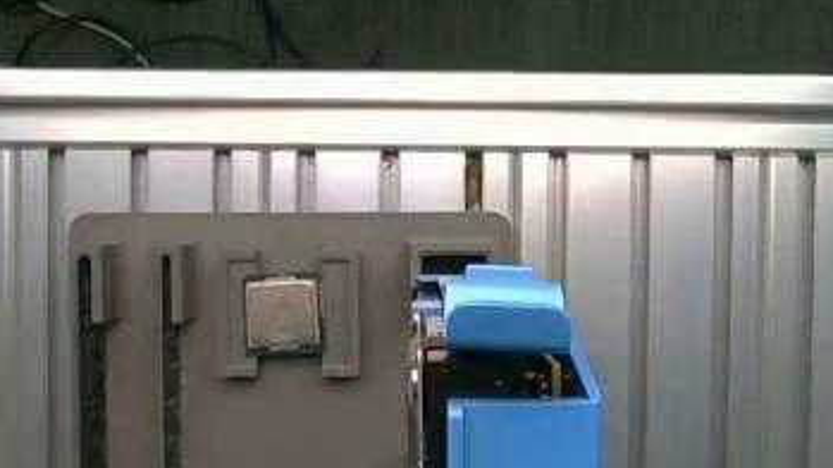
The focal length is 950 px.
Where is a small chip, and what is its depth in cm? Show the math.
Location: (280, 302)
Endpoints: (282, 275), (282, 354)
Apparent span = 354 − 275 = 79 px
Actual span ≈ 3.6 cm
Distance from the camera = focal length × actual span / apparent span = 950 × 3.6 / 79 = 43.3 cm
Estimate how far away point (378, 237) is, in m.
0.443
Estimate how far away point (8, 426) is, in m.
0.452
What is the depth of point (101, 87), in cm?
44.8
